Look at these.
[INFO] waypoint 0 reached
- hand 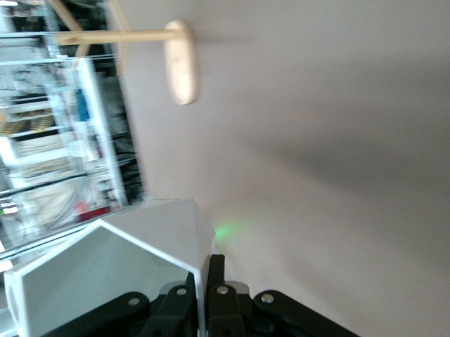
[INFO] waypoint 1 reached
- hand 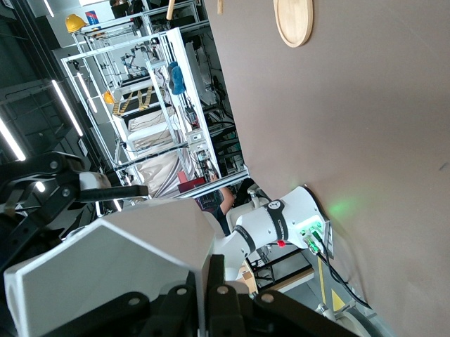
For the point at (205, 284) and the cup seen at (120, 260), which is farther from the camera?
The cup seen at (120, 260)
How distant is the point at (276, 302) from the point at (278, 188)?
About 106.9 cm
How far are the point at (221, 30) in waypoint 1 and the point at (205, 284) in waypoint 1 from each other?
About 120.9 cm
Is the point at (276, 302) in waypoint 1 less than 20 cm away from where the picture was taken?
Yes
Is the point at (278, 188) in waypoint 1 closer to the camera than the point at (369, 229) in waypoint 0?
No
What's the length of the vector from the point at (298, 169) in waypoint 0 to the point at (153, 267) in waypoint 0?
About 37.2 cm
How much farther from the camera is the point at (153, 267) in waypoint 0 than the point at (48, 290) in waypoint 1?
5.2 cm
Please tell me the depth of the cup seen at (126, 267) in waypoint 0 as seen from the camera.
About 17.5 cm
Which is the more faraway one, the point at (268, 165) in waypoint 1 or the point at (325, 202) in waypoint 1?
The point at (268, 165) in waypoint 1
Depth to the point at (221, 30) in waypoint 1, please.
About 115.2 cm
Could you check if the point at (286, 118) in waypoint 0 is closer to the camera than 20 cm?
No
